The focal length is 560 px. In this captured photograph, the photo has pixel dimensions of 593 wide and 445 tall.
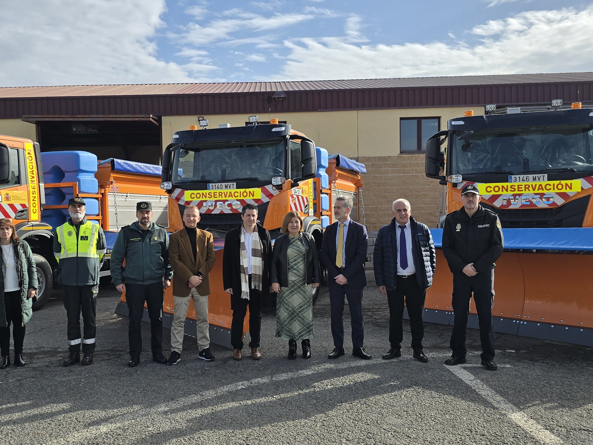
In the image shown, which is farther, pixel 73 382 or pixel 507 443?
pixel 73 382

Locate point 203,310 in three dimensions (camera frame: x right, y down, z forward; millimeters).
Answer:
(-1001, 949, 5954)

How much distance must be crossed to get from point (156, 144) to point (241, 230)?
63.3ft

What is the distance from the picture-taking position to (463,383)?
496 cm

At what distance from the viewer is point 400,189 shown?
1823 cm

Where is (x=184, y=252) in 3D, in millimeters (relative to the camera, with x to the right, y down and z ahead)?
(-1203, 320, 5880)

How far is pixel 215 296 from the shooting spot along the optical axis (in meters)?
6.68

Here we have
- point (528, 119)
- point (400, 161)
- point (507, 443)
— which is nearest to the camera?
point (507, 443)

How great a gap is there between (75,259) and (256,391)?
97.3 inches

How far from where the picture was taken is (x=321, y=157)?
382 inches

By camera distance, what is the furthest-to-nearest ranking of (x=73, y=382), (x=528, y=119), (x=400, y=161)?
(x=400, y=161)
(x=528, y=119)
(x=73, y=382)

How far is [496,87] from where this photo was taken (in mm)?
18407

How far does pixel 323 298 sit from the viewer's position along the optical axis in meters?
9.95

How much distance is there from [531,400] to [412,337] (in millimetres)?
1754

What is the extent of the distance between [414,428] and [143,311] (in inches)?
134

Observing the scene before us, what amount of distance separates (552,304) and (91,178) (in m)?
7.77

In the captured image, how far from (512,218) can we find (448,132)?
5.17 ft

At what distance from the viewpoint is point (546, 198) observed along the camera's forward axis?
737 centimetres

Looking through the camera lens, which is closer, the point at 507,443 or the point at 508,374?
the point at 507,443

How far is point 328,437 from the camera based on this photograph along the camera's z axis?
3.79 metres

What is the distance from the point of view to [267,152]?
8.26 metres

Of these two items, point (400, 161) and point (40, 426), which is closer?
point (40, 426)

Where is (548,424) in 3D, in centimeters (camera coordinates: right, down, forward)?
(176, 141, 403)
